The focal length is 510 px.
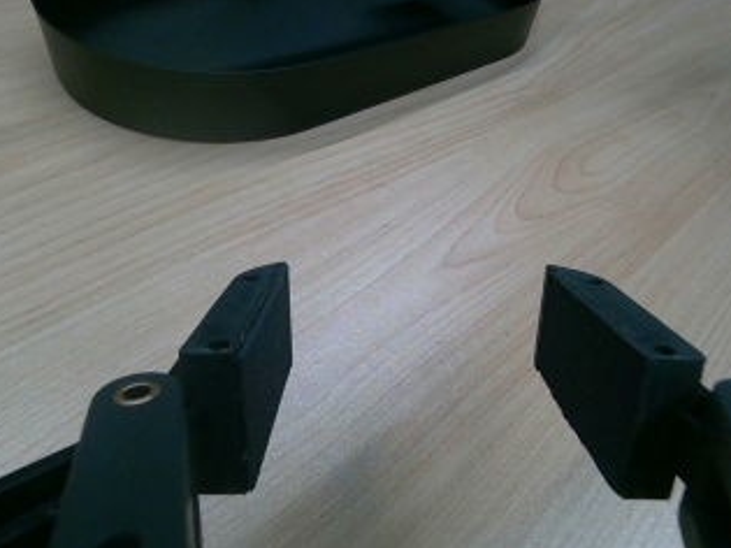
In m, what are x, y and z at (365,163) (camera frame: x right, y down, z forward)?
(0.000, -0.047, 0.214)

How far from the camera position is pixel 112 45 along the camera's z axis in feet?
0.804

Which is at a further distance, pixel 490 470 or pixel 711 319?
pixel 711 319

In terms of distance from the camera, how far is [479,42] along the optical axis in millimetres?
271

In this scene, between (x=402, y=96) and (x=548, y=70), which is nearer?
(x=402, y=96)

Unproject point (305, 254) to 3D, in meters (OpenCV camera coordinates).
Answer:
(-0.021, -0.007, 0.176)

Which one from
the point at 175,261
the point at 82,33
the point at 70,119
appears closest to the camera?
the point at 175,261

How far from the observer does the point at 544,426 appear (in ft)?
0.471

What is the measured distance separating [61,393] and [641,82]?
1.098 feet

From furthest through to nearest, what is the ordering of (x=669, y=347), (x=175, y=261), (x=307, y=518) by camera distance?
(x=175, y=261) > (x=307, y=518) > (x=669, y=347)

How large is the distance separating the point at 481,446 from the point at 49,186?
0.563ft

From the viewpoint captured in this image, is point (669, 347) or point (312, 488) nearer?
point (669, 347)

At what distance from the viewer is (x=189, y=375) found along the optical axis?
6.7 cm

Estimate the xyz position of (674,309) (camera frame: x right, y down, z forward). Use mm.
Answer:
(111, 13, 180)

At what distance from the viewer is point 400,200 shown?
0.201 meters

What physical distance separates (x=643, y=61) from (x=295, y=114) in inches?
9.76

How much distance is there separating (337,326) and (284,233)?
0.044 m

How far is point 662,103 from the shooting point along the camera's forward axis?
0.288 meters

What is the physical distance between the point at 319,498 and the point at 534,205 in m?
0.146

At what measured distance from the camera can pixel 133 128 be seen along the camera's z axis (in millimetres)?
206

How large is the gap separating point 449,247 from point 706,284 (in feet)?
0.330

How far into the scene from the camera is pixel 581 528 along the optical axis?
12.6 centimetres

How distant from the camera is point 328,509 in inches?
4.80
